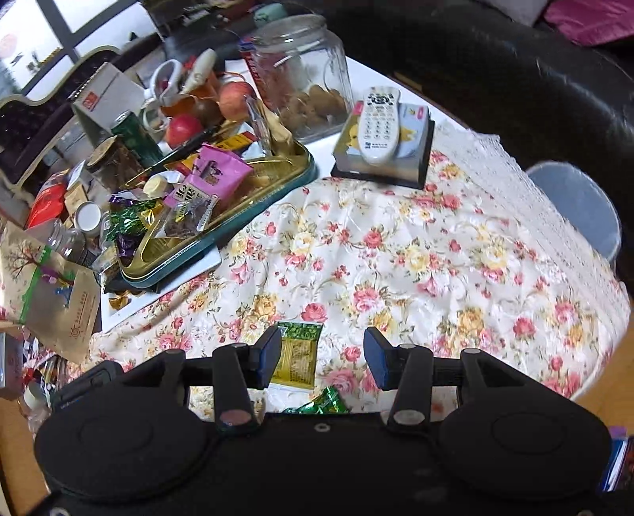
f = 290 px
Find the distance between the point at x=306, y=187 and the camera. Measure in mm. Approx. 365 mm
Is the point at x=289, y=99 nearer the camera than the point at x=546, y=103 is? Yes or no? Yes
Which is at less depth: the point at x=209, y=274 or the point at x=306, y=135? The point at x=209, y=274
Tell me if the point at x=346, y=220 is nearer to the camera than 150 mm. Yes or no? No
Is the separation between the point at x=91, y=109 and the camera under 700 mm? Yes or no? Yes
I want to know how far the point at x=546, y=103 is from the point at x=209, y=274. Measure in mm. Approx. 748 mm
